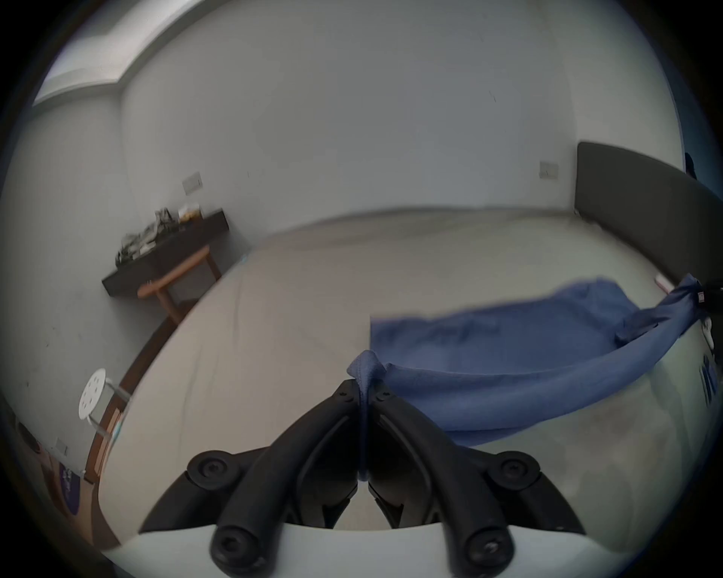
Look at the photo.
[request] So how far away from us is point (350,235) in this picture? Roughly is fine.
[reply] 94 centimetres
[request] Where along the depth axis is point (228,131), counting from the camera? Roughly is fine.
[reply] 83 centimetres
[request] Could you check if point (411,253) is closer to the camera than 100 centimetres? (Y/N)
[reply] Y
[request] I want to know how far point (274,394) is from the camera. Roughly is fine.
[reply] 33 centimetres
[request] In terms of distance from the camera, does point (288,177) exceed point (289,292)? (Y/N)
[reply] Y
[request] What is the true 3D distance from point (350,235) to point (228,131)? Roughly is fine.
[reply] 95 centimetres
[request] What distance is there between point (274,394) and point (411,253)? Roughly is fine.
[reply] 59 centimetres
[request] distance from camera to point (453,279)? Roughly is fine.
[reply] 55 centimetres
